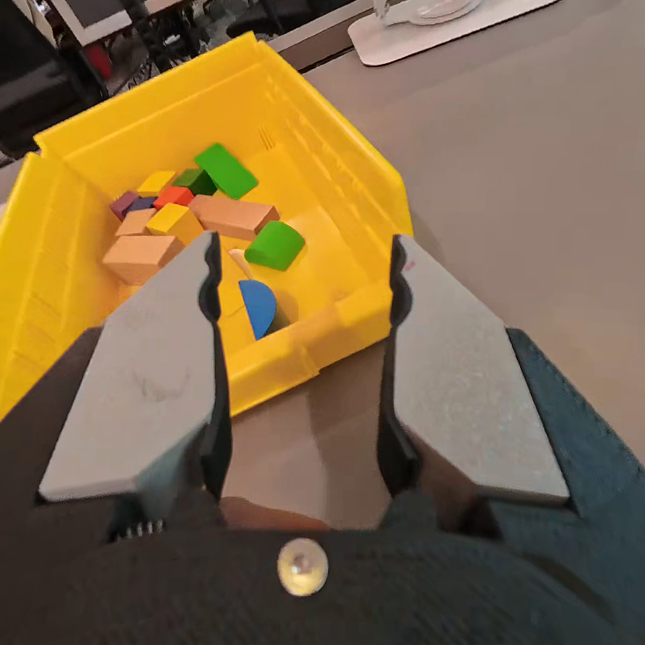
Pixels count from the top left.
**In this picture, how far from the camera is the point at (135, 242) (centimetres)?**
32.6 cm

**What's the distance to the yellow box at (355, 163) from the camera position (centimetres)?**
20.4 cm

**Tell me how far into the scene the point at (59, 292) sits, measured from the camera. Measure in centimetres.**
27.2 cm

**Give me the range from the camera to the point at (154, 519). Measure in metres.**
0.070 m

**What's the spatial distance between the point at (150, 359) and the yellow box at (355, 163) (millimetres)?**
158 mm

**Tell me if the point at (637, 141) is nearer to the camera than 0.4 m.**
yes

